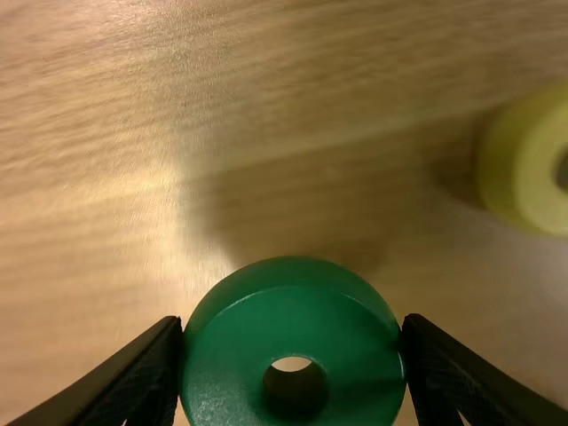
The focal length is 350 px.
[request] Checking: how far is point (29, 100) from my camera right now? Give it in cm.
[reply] About 10.4 centimetres.
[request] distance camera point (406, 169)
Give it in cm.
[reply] About 11.9 centimetres.
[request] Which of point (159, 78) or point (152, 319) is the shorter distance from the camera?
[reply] Point (159, 78).
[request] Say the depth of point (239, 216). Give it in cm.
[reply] About 12.1 centimetres.
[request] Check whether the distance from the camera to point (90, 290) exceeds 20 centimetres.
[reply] No.
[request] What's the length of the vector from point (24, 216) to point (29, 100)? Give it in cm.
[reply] About 3.9 centimetres.
